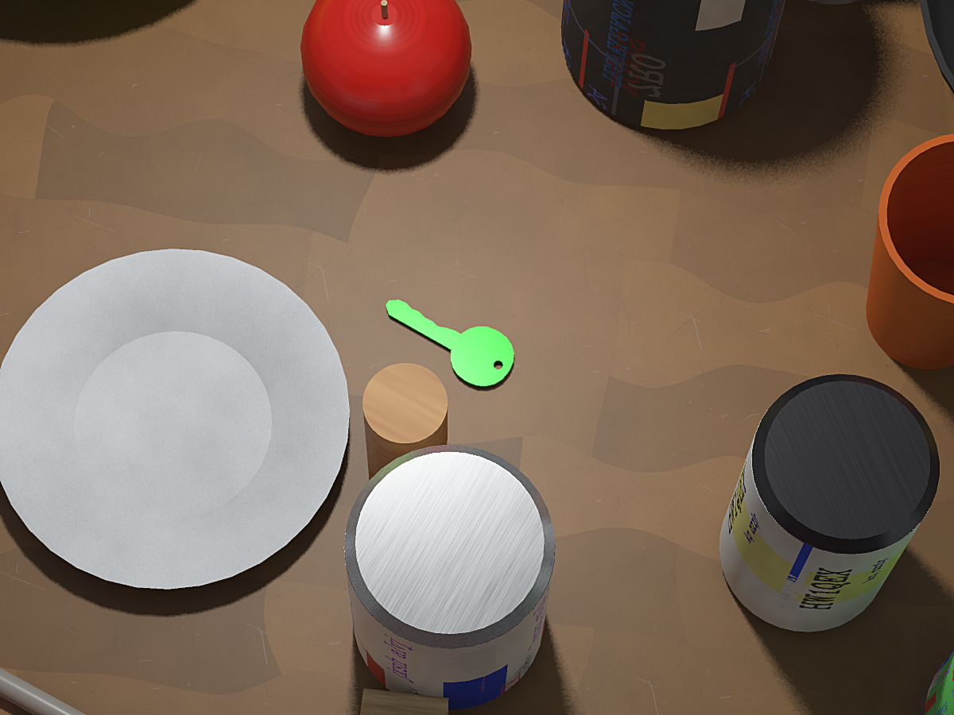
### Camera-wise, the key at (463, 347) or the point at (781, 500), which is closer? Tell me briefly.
the point at (781, 500)

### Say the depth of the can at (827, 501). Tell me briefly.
Estimated at 90.9 centimeters.

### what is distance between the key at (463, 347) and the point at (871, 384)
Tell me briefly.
Close to 19.4 centimeters.

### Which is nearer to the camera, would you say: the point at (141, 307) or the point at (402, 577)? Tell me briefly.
Going with the point at (402, 577).

